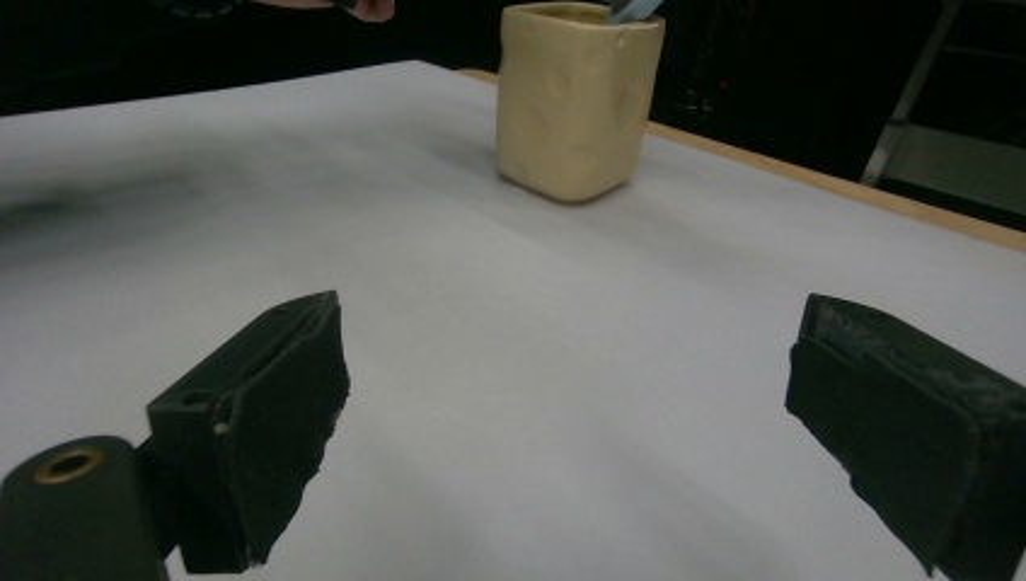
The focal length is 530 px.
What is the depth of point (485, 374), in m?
0.221
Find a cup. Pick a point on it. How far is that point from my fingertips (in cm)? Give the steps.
Where the fingertips would meet: pixel (553, 320), depth ≈ 11.2 cm
Cup: pixel (579, 66), depth ≈ 30.0 cm
Forward = object depth - fingertip depth = 30.0 - 11.2 = 18.8 cm
Right of the fingertips ≈ 3.0 cm
Down from the fingertips ≈ -13.4 cm
Distance = √(forward² + right² + down²) = √(18.8² + 3.0² + (-13.4)²) = 23.3 cm
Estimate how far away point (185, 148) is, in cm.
40.1
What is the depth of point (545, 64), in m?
0.310
